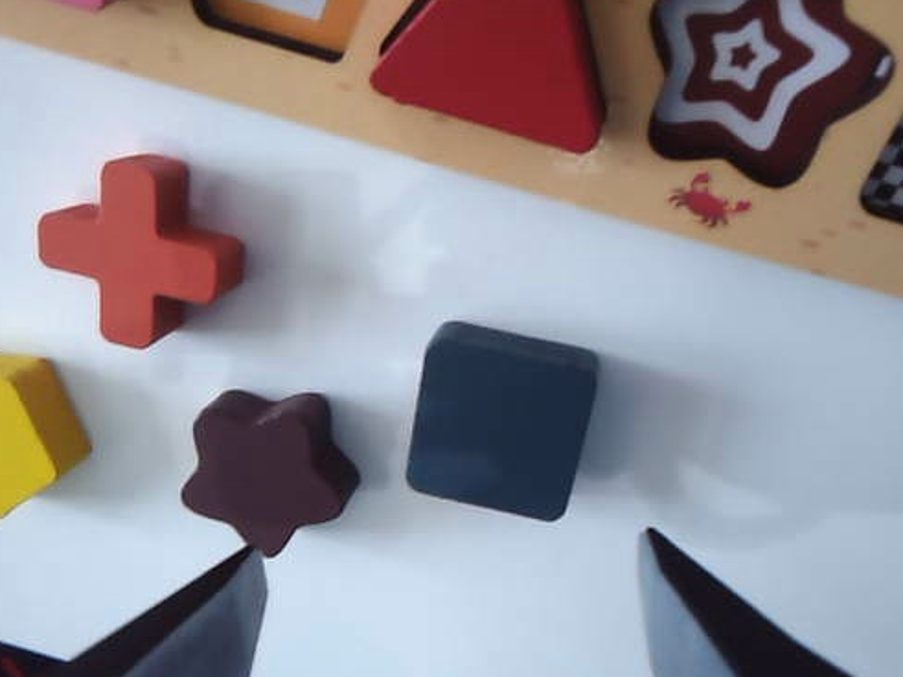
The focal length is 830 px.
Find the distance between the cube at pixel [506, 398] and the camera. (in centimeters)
15.1

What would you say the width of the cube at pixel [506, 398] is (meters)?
0.031

